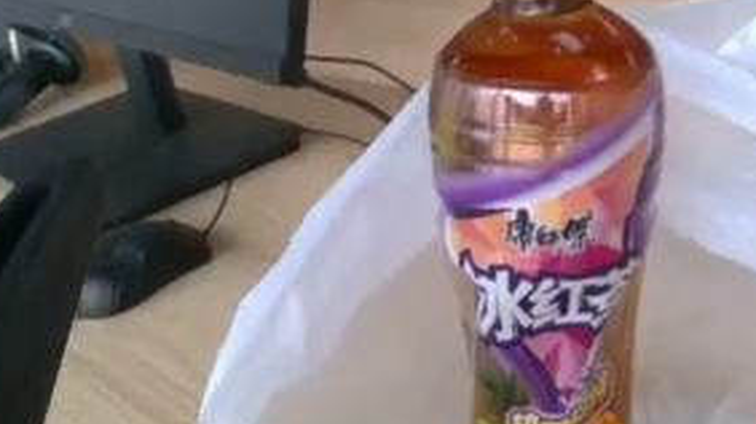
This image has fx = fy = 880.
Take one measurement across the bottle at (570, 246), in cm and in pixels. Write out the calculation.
True span ≈ 5.2 cm
Endpoints: (449, 246), (644, 246)
Span in the image = 644 − 449 = 195 px
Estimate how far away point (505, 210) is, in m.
0.223
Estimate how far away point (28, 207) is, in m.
0.103
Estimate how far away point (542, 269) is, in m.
0.227
